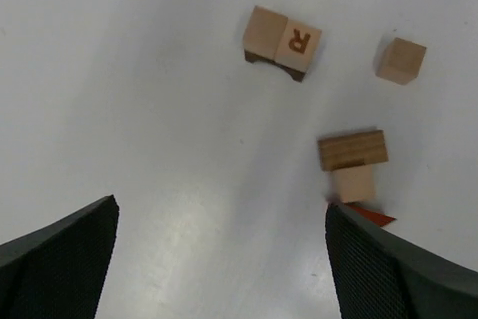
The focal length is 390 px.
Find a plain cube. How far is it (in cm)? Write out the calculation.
Position in the image: (403, 56)
Endpoints: (395, 82), (408, 41)
Apparent size = sqrt((408 - 395)**2 + (82 - 41)**2) = 43 px
Actual size ~ 3.8 cm
Depth = focal length * actual size / apparent size = 390 * 3.8 / 43 = 34.5 cm
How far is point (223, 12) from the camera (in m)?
0.39
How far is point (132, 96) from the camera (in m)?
0.39
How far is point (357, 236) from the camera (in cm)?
10.9
